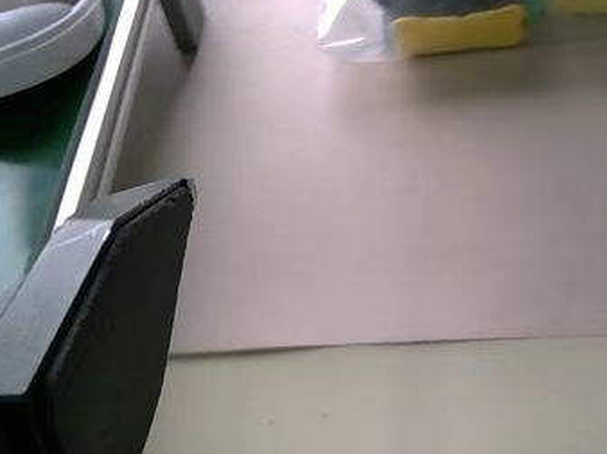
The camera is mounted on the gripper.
Which sits further from the lens, point (x=579, y=40) or point (x=112, y=121)?
point (x=579, y=40)
Determine whether point (x=451, y=210) or point (x=505, y=43) is closer to the camera.
point (x=451, y=210)
What distance separates point (x=123, y=83) from the camera, in millimetres? Number only.
314
What's the depth to point (x=457, y=239), in millimetres? Number only.
293
What is the distance between point (x=451, y=210) and point (x=505, y=43), measured point to point, in millimetres? Number only.
117
Please report the distance between the lens and point (x=421, y=318). I need it in millimetres. Number only.
272
